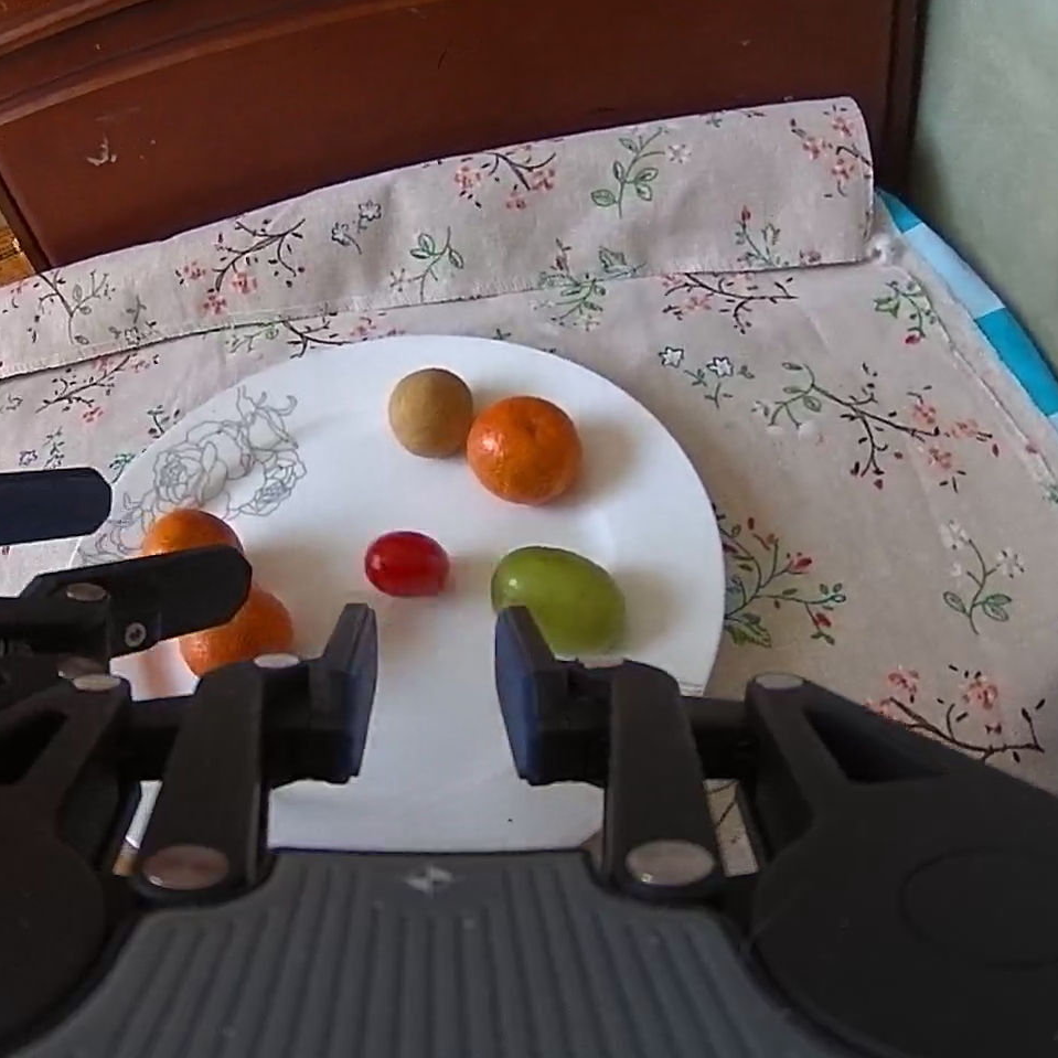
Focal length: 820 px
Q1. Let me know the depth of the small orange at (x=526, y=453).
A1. Looks like 23.7 cm.

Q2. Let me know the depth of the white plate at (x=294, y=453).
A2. Looks like 28.7 cm.

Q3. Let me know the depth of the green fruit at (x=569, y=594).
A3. Looks like 20.1 cm.

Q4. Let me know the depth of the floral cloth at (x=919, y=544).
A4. Looks like 21.9 cm.

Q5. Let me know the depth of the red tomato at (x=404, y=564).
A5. Looks like 22.9 cm.

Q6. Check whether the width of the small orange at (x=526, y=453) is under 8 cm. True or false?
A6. True

